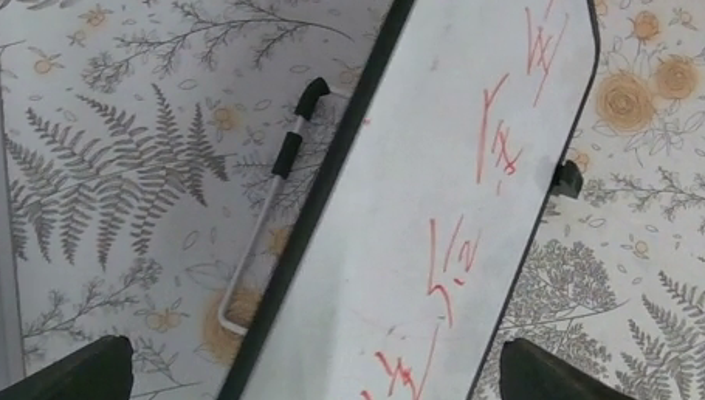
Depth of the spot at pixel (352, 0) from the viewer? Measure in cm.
It's 42.2 centimetres away.
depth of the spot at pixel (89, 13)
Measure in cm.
It's roughly 39.5 centimetres from the lens.
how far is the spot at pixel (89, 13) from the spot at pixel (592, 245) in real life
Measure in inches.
My estimate is 13.1 inches.
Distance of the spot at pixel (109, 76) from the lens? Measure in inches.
Looks like 15.3 inches.
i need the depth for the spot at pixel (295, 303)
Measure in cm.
19.7 centimetres, roughly.
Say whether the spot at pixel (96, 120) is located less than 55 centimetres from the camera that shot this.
Yes.
